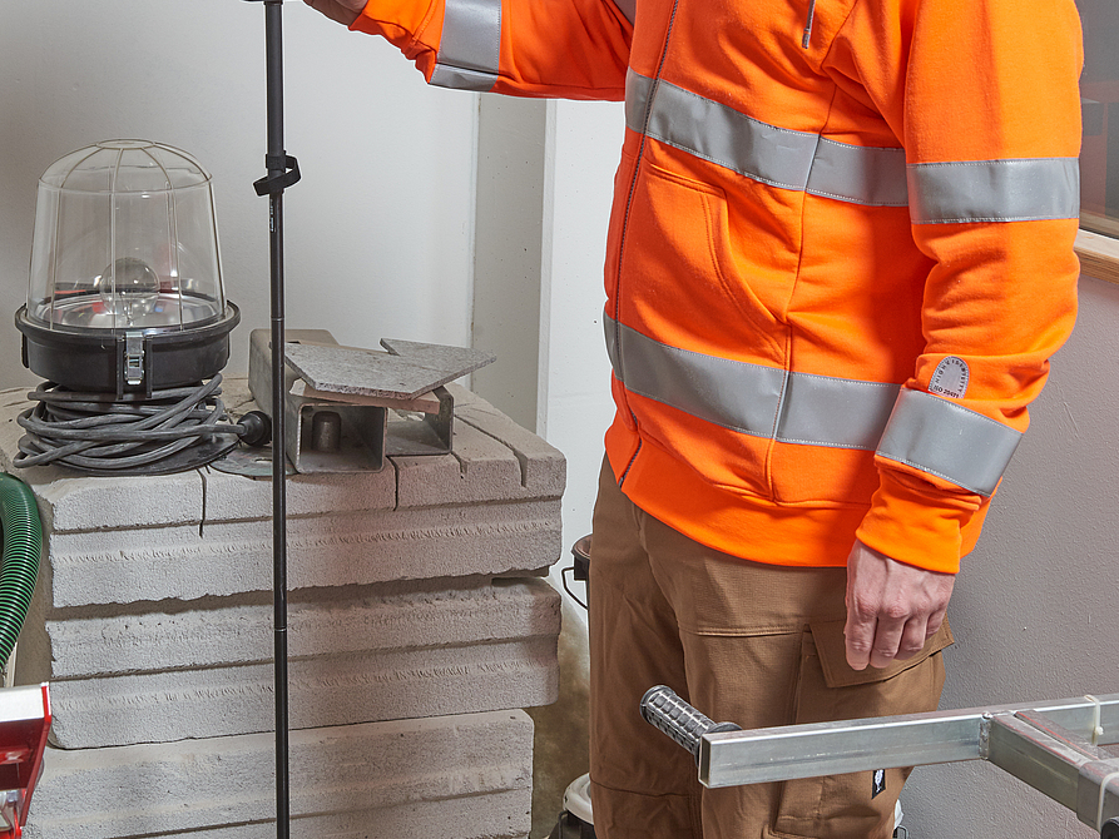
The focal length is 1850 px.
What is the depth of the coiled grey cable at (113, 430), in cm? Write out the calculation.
Opposite edges: (20, 438), (236, 427)
Real size ≈ 27.6 cm
Size in pixels = √((236 − 20)² + (438 − 427)²) = 216 px
Depth = focal length × real size / size in pixels = 1850 × 27.6 / 216 = 236.4 cm
